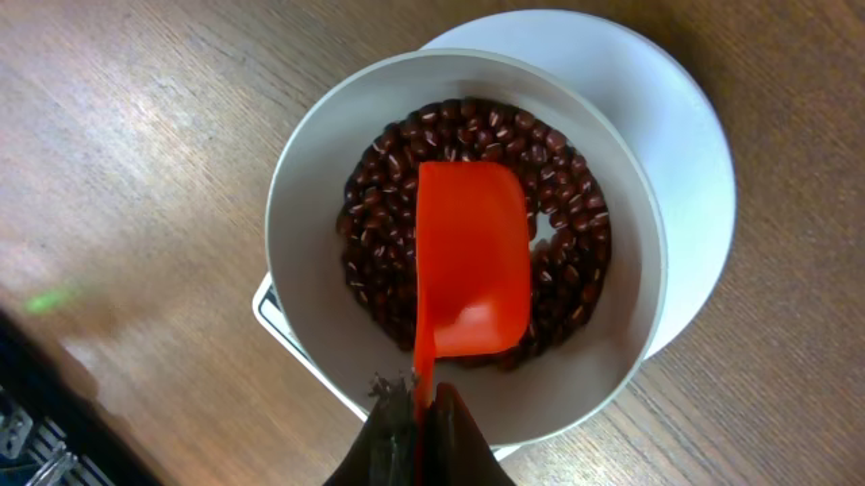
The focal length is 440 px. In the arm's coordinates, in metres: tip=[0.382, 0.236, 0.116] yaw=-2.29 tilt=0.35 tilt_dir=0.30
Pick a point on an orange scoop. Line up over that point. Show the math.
Orange scoop: pixel (471, 257)
Where the gripper would land: (451, 358)
Offset right in the picture ~ 0.003 m
Offset up in the picture ~ 0.027 m
Picture right, in the arm's axes = (cos(yaw), sin(yaw)) = (cos(-2.29), sin(-2.29)) = (-0.659, -0.752)
Picture up, in the arm's axes = (-sin(yaw), cos(yaw)) = (0.752, -0.659)
Move = offset right * picture right + offset up * picture up = 0.003 * (-0.659, -0.752) + 0.027 * (0.752, -0.659) = (0.018, -0.020) m
New position = tip + move = (0.382, 0.236) + (0.018, -0.020) = (0.400, 0.216) m
Length of the move = sqrt(0.018**2 + (-0.020)**2) = 0.027 m
Lined up before moving (within 0.02 m)? 0.027 >= 0.02, so no
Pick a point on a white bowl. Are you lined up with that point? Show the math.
White bowl: pixel (304, 189)
Where the gripper would land: (451, 358)
Offset right in the picture ~ -0.058 m
Offset up in the picture ~ 0.038 m
Picture right, in the arm's axes = (cos(yaw), sin(yaw)) = (cos(-2.29), sin(-2.29)) = (-0.659, -0.752)
Picture up, in the arm's axes = (-sin(yaw), cos(yaw)) = (0.752, -0.659)
Move = offset right * picture right + offset up * picture up = -0.058 * (-0.659, -0.752) + 0.038 * (0.752, -0.659) = (0.067, 0.019) m
New position = tip + move = (0.382, 0.236) + (0.067, 0.019) = (0.449, 0.255) m
Length of the move = sqrt(0.067**2 + 0.019**2) = 0.070 m
Lined up (within 0.02 m)? 0.070 >= 0.02, so no
